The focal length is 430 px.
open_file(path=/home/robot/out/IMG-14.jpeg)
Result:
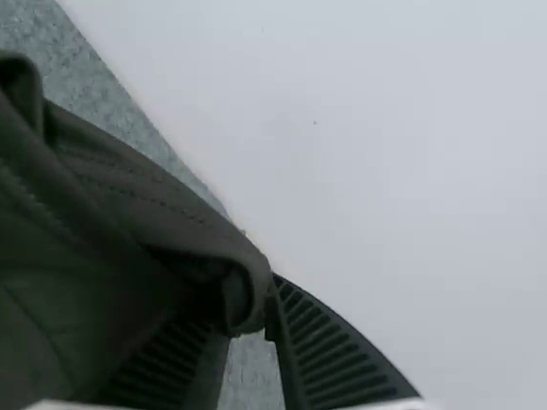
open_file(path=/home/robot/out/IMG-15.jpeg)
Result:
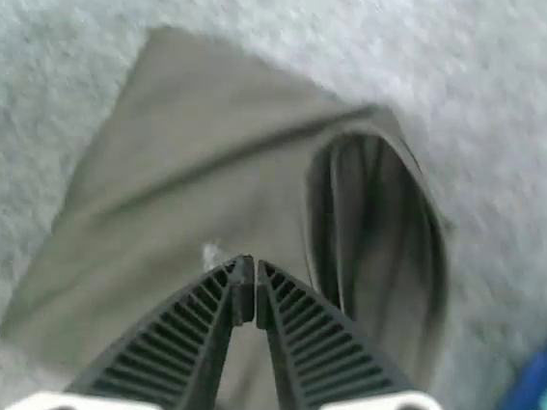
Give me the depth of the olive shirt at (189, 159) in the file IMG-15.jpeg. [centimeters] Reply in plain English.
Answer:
The z-distance from the camera to the olive shirt at (189, 159) in the file IMG-15.jpeg is 20.3 centimetres.
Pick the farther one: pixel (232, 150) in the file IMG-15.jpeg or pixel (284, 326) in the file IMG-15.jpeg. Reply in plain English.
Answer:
Ranking pixel (232, 150) in the file IMG-15.jpeg and pixel (284, 326) in the file IMG-15.jpeg by depth, the farther comes out as pixel (232, 150) in the file IMG-15.jpeg.
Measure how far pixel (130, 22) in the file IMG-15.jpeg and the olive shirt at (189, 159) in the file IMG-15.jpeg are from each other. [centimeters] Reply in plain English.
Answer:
The estimated distance from the olive shirt at (189, 159) in the file IMG-15.jpeg to pixel (130, 22) in the file IMG-15.jpeg is 7.6 centimetres.
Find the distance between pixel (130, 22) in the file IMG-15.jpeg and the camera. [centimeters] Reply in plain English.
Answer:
The distance between the lens and pixel (130, 22) in the file IMG-15.jpeg is 21.5 centimetres.
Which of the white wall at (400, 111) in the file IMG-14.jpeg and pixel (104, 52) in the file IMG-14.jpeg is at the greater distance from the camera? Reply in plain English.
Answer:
Between the white wall at (400, 111) in the file IMG-14.jpeg and pixel (104, 52) in the file IMG-14.jpeg, the object deeper in the scene is pixel (104, 52) in the file IMG-14.jpeg.
